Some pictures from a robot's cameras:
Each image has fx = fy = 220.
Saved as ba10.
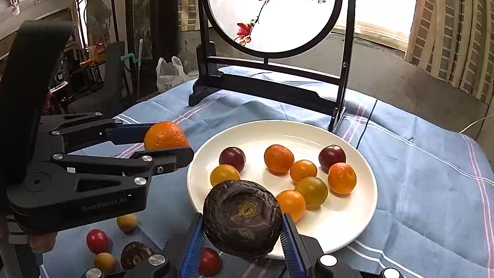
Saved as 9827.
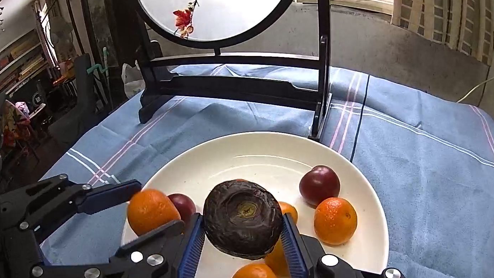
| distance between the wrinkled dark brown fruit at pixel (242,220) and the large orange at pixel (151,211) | 7.2cm |
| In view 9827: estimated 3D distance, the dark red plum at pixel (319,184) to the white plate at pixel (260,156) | 9.2cm |
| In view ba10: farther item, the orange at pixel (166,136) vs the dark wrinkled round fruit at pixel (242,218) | The orange |
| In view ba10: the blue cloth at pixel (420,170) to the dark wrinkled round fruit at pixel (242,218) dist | 39.1cm |
